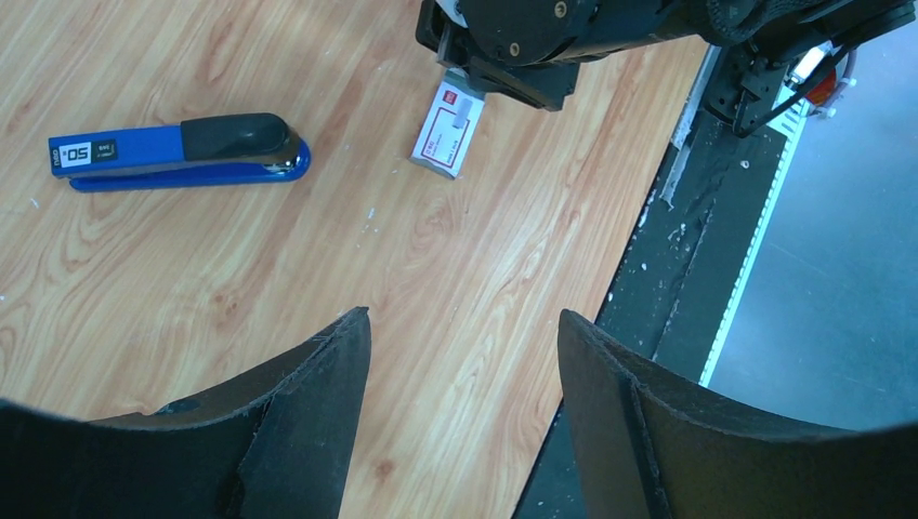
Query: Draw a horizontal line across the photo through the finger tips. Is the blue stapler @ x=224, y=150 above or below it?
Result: above
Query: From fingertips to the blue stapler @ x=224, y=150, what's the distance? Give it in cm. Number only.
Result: 21.8
